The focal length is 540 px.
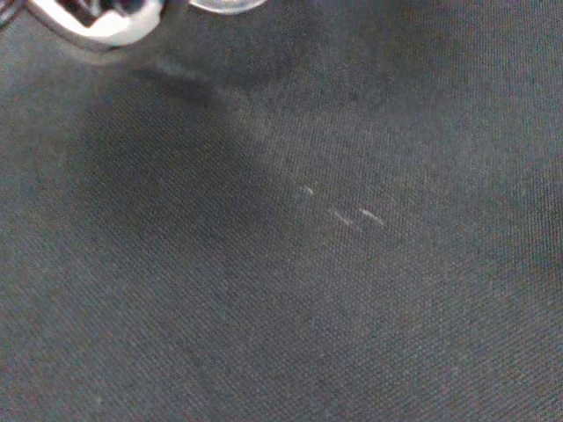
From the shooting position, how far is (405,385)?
0.100 meters

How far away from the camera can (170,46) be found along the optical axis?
13.4 cm

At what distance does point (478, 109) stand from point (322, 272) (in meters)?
0.057

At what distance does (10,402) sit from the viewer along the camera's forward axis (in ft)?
0.315

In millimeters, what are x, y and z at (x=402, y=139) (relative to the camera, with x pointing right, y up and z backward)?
(27, 17, -124)

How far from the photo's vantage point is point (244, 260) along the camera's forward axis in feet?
0.360

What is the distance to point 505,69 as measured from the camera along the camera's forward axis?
0.442ft

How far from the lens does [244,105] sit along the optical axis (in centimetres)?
12.7

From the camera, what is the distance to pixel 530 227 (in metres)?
0.115

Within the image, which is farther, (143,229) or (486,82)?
(486,82)

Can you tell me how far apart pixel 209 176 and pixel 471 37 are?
0.077 metres

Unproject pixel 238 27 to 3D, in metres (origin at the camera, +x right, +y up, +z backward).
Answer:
(-0.012, 0.047, -0.138)

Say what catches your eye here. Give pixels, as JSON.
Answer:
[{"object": "weighing funnel", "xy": [227, 4]}]

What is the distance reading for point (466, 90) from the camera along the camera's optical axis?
0.431 ft

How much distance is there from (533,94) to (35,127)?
4.61 inches

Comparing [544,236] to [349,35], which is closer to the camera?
[544,236]

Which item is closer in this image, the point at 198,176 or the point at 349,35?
the point at 198,176

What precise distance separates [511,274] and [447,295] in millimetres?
15
